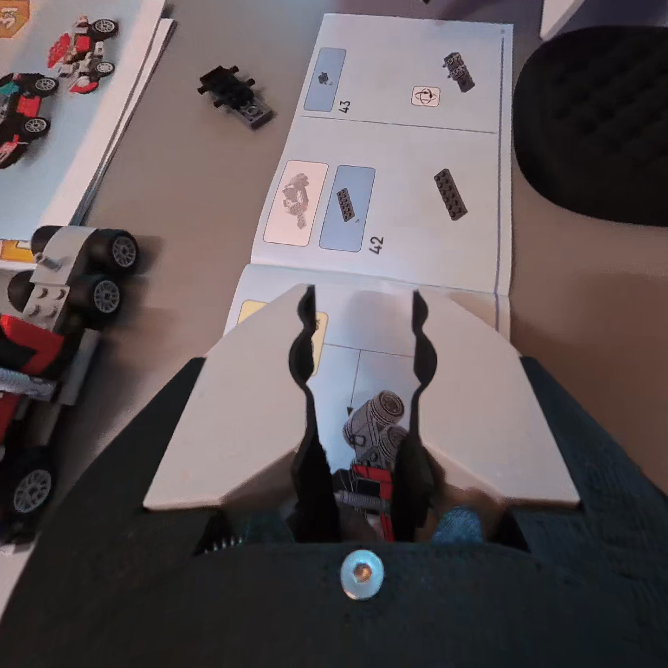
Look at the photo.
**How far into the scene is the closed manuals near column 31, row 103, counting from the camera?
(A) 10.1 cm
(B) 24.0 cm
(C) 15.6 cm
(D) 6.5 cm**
(B)

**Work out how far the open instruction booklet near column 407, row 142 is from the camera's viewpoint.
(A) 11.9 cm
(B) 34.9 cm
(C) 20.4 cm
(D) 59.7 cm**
(C)

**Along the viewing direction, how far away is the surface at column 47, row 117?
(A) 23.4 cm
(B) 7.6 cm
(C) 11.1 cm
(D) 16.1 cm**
(A)

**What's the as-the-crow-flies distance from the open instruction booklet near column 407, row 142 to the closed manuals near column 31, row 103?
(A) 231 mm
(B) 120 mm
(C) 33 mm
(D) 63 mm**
(A)

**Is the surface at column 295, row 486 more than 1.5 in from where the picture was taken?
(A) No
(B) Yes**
(B)

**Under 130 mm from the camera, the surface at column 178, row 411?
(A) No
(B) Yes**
(B)

